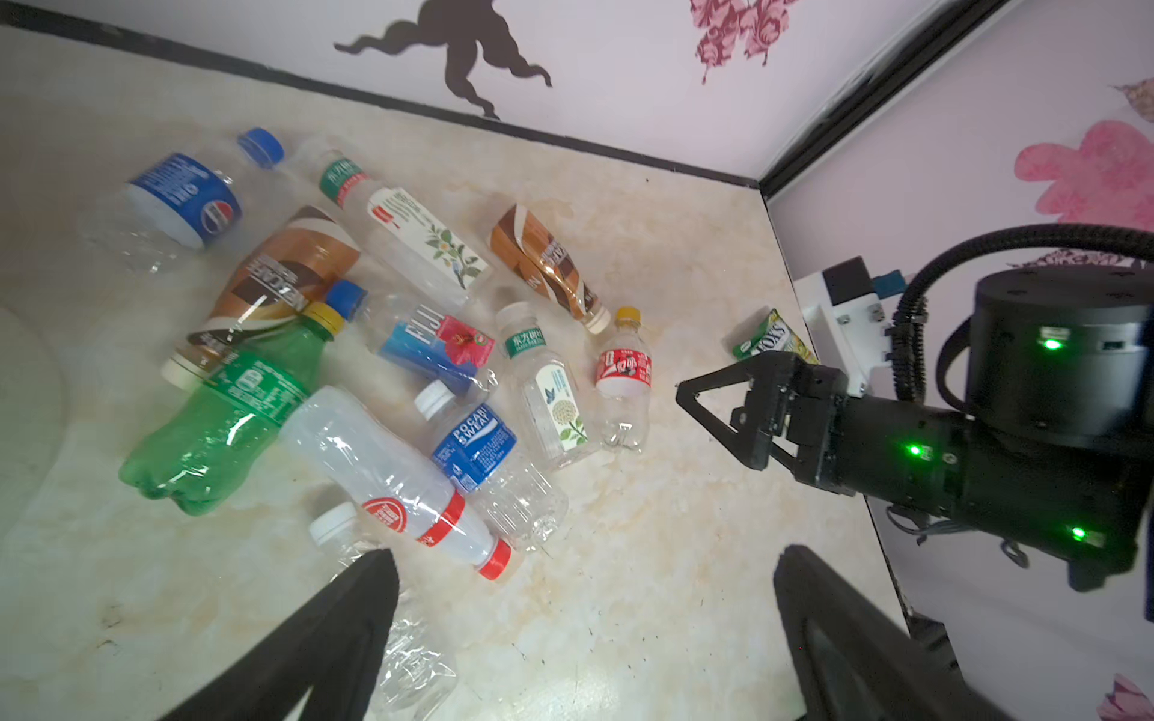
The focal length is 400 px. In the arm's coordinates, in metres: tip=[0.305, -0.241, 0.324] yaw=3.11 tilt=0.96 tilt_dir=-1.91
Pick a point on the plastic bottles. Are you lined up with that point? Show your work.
Plastic bottles: at (476, 443)
Spot straight below the gripper: (438, 551)
Error right in the image: about 0.016 m
Error up in the image: about 0.078 m
Image right, in the arm's axes = (cos(yaw), sin(yaw)) = (cos(3.11), sin(3.11)) = (-1.000, 0.032)
Image up, in the arm's axes = (-sin(yaw), cos(yaw)) = (-0.032, -1.000)
Move = error right * image right + error up * image up = 0.016 * (-1.000, 0.032) + 0.078 * (-0.032, -1.000) = (-0.018, -0.077) m
Target = tip + move = (0.305, -0.241) + (-0.018, -0.077) = (0.287, -0.318) m
Length of the move = sqrt((-0.018)^2 + (-0.077)^2) = 0.079 m
Lined up (within 0.02 m)? 0.079 >= 0.02, so no
